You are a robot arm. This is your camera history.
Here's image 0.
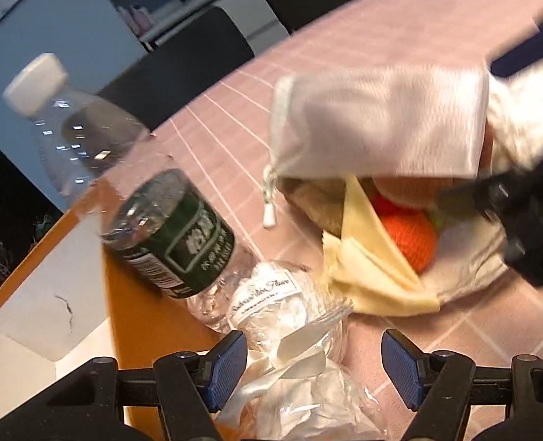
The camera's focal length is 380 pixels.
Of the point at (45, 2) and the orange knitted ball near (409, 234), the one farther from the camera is the point at (45, 2).
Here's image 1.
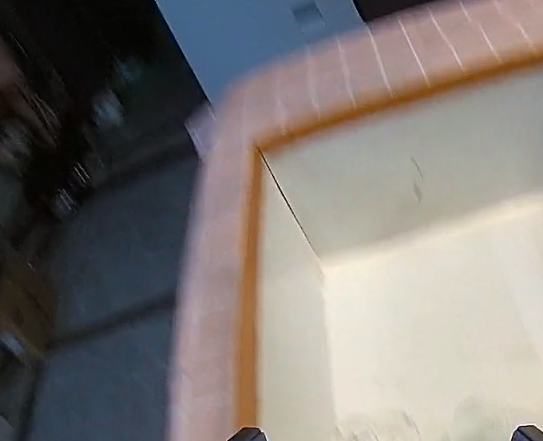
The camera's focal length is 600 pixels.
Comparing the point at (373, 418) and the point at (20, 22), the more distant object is the point at (20, 22).
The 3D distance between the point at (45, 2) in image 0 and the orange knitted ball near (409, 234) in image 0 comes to 195.7 cm.
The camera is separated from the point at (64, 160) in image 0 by 17.7 cm.
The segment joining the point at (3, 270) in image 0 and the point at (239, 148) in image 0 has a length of 265.0 cm.
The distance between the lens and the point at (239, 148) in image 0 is 46.0 cm.
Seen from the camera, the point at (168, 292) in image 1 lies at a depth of 168.1 cm.
